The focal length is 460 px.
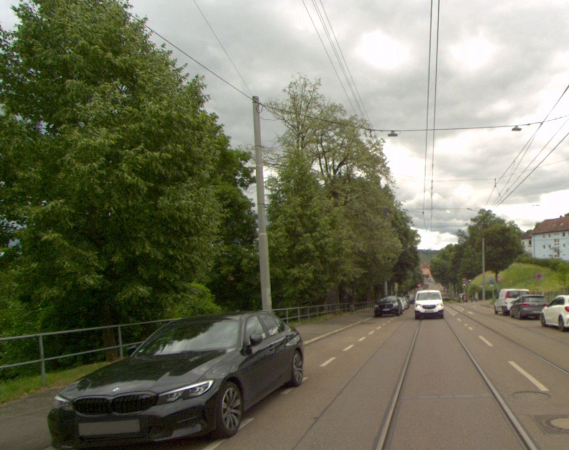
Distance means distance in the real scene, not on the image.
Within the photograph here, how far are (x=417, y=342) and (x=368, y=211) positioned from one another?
21388mm

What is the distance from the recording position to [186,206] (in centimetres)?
1107

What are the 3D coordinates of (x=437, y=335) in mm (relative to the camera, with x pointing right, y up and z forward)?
(5671, -4063, 16138)

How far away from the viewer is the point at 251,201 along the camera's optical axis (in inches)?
985

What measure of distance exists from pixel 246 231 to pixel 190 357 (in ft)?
62.0

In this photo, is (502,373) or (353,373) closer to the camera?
(502,373)

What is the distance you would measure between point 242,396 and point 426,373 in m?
4.39

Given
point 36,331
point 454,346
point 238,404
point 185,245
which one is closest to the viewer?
point 238,404

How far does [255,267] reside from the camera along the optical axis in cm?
2705

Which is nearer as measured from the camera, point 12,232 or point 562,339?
point 12,232

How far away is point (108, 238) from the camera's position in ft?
36.9

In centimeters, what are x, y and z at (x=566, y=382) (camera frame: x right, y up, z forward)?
(499, -276, 693)

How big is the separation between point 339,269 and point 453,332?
10403 mm

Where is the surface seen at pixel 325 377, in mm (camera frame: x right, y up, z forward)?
(863, -3197, 9632)

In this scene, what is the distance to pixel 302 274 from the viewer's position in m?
25.2

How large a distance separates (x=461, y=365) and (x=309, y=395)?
387cm

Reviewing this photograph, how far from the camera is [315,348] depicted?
1561cm

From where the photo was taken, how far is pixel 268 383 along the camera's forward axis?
6742mm

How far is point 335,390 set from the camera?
8.05m

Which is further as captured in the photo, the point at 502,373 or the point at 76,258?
the point at 76,258

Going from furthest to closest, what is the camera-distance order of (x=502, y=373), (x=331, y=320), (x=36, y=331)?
(x=331, y=320) > (x=36, y=331) > (x=502, y=373)

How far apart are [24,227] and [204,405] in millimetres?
8061

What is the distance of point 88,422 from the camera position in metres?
5.19
